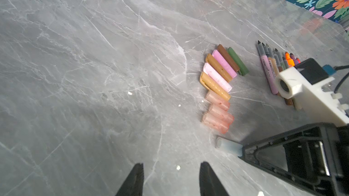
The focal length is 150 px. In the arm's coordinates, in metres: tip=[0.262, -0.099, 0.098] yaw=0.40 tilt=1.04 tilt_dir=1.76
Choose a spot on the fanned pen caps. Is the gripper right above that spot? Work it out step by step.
Fanned pen caps: pixel (217, 85)
Spot straight below the gripper: (143, 177)
Offset right in the image ≈ 0.103 m
Offset up in the image ≈ 0.117 m
Image right, in the arm's axes = (cos(yaw), sin(yaw)) = (cos(0.40), sin(0.40)) = (0.921, 0.389)
Image up, in the arm's axes = (-sin(yaw), cos(yaw)) = (-0.389, 0.921)
Move = offset right × image right + offset up × image up = 0.103 × (0.921, 0.389) + 0.117 × (-0.389, 0.921) = (0.049, 0.148) m
Goal = tip + move = (0.262, -0.099) + (0.049, 0.148) = (0.311, 0.049) m
Length of the move = √(0.049² + 0.148²) = 0.156 m
Lined up (within 0.02 m)? 0.156 ≥ 0.02, so no
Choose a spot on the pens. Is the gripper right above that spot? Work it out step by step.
Pens: pixel (271, 66)
Spot straight below the gripper: (143, 177)
Offset right in the image ≈ 0.244 m
Offset up in the image ≈ 0.185 m
Image right, in the arm's axes = (cos(yaw), sin(yaw)) = (cos(0.40), sin(0.40)) = (0.921, 0.389)
Image up, in the arm's axes = (-sin(yaw), cos(yaw)) = (-0.389, 0.921)
Move = offset right × image right + offset up × image up = 0.244 × (0.921, 0.389) + 0.185 × (-0.389, 0.921) = (0.153, 0.265) m
Goal = tip + move = (0.262, -0.099) + (0.153, 0.265) = (0.415, 0.166) m
Length of the move = √(0.153² + 0.265²) = 0.306 m
Lined up (within 0.02 m)? 0.306 ≥ 0.02, so no
